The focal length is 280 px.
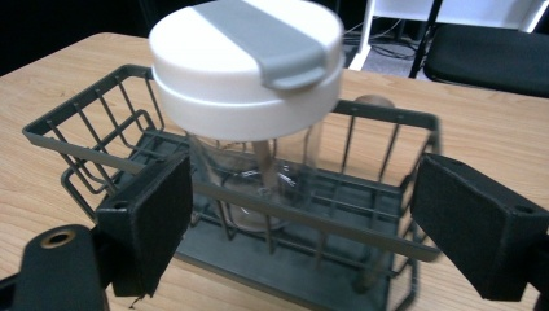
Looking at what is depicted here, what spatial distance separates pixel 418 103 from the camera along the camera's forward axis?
1.160 feet

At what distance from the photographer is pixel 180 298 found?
7.57 inches

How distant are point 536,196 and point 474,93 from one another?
16.9cm

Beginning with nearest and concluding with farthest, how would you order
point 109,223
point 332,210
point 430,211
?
point 109,223, point 430,211, point 332,210

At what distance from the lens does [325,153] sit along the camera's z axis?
0.289 m

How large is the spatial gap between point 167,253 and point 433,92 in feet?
1.284

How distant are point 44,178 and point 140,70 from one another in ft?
0.537

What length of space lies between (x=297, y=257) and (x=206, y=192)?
8.9 cm

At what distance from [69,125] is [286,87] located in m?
0.353

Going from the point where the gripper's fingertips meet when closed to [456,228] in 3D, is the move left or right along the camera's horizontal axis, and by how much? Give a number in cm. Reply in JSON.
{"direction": "right", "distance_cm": 4.0}

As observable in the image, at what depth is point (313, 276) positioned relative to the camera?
0.604ft

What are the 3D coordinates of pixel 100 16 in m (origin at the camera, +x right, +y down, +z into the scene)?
(-0.679, -0.544, 1.092)

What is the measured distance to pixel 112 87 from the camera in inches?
8.37

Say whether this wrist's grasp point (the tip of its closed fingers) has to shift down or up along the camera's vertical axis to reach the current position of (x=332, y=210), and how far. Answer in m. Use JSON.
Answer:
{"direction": "down", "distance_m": 0.034}

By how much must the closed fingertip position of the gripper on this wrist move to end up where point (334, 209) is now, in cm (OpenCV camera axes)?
(3.6, 3.3, 9.4)

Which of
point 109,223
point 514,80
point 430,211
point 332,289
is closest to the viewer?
point 109,223

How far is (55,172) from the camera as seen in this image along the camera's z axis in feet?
0.929

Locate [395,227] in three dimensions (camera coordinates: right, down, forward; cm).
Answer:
(8.4, 5.0, 19.4)

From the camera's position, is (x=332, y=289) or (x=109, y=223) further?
(x=332, y=289)

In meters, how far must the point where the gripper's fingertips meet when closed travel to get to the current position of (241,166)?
0.026

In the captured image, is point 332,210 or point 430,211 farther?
point 332,210

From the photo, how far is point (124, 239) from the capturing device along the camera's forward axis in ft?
0.206

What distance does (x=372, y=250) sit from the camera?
187 millimetres

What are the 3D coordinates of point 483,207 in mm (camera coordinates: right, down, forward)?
(50, 13, 67)

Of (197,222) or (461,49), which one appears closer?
(197,222)

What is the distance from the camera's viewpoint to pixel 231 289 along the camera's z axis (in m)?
0.196

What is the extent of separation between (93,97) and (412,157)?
0.285m
